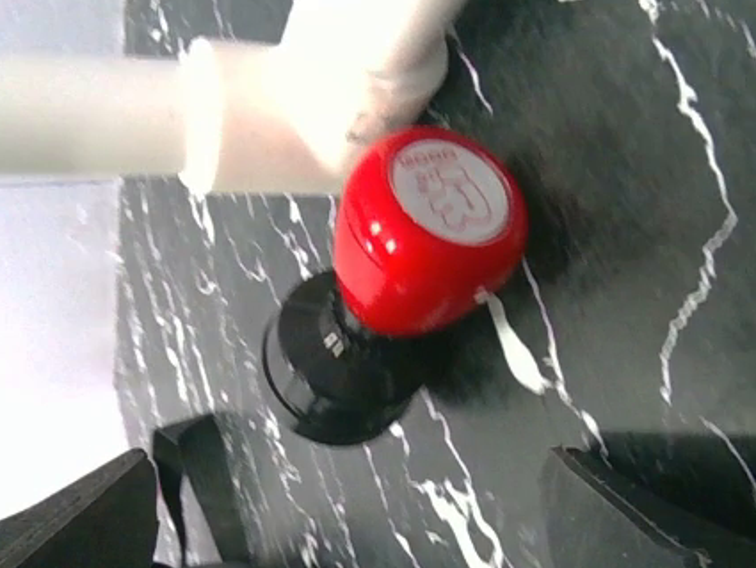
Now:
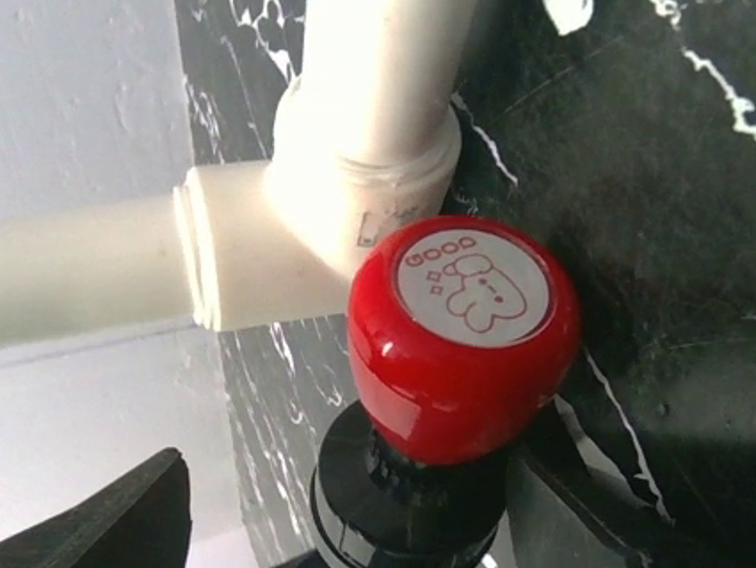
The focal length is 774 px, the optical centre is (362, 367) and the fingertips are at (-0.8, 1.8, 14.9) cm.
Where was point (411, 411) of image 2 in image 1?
[381, 286]
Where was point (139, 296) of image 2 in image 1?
[139, 151]
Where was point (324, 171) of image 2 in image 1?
[333, 69]
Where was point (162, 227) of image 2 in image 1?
[172, 91]
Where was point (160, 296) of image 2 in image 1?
[159, 154]
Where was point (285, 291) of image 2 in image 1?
[273, 167]
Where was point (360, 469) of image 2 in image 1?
[314, 331]
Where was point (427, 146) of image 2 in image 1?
[423, 65]
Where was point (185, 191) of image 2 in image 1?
[193, 61]
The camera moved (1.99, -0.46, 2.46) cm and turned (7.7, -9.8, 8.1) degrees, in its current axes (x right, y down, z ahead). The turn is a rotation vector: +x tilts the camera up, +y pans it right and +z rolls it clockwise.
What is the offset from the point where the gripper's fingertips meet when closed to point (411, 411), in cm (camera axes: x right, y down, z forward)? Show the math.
In image 1: (381, 286)
Lens distortion: small
Without the rotation = (381, 286) rotated by (-7.7, 9.8, -8.1) degrees = (510, 378)
Parallax in x = 510 - 411 = 99 px
Pixels from centre = 510 - 362 = 148 px
Depth = (focal length · move right - pixels from centre · move ahead) / parallax = (774 · 1.99 - 148 · 2.46) / 99 = (1540.26 - 364.08) / 99 = 1176.18 / 99 = 11.9 cm
Right of the camera = (x - centre x) · depth / focal length = (411 - 362) · 11.9 / 774 = 0.8 cm
Down from the camera = (y - centre y) · depth / focal length = (411 - 367) · 11.9 / 774 = 0.7 cm
From the fingertips = (right, down, depth) - fingertips = (0.8, 0.7, 11.9) - (-0.8, 1.8, 14.9) = (1.6, -1.1, -3.0) cm
Is that point where the fingertips would close? no
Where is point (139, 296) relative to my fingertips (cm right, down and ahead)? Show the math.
In image 1: (139, 151)
Lens distortion: small
Without the rotation = (139, 151) rotated by (-7.7, 9.8, -8.1) degrees = (261, 287)
Parallax in x = 261 - 139 = 122 px
Pixels from centre = 261 - 362 = -101 px
Depth = (focal length · move right - pixels from centre · move ahead) / parallax = (774 · 1.99 - (-101) · 2.46) / 122 = (1540.26 - (-248.46)) / 122 = 1788.72 / 122 = 14.7 cm
Right of the camera = (x - centre x) · depth / focal length = (139 - 362) · 14.7 / 774 = -4.2 cm
Down from the camera = (y - centre y) · depth / focal length = (296 - 367) · 14.7 / 774 = -1.3 cm
From the fingertips = (right, down, depth) - fingertips = (-4.2, -1.3, 14.7) - (-0.8, 1.8, 14.9) = (-3.4, -3.1, -0.2) cm
Is that point where the fingertips would close? no
